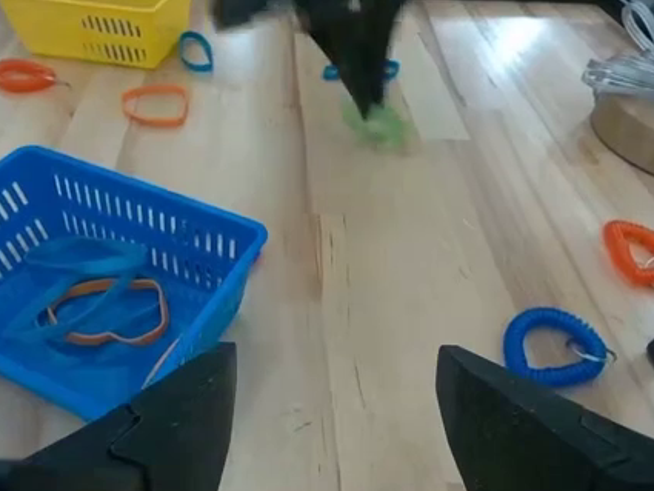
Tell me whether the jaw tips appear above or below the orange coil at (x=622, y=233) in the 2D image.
Below
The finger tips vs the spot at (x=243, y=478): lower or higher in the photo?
Higher
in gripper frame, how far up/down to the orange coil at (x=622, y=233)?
Down 1.2 inches
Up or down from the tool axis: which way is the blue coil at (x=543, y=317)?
Down
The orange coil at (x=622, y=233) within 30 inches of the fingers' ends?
Yes
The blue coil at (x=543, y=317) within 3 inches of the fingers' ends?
No
